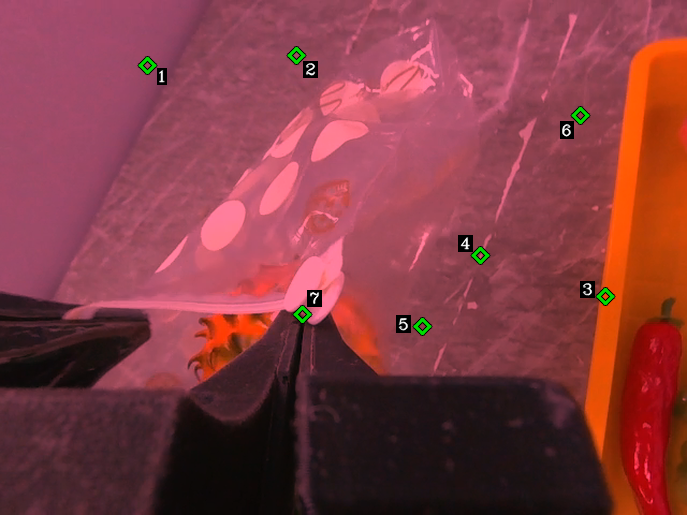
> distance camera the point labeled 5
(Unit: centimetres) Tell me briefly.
Roughly 39.5 centimetres from the viewpoint.
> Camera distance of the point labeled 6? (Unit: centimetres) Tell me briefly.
Roughly 39.9 centimetres.
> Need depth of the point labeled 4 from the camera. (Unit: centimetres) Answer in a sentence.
Its depth is about 39.5 centimetres.
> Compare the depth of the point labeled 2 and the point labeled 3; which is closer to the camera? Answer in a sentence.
The point labeled 3 is the nearer one.
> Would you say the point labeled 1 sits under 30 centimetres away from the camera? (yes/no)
no
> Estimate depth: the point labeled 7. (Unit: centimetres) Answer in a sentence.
Its depth is about 12.7 centimetres.
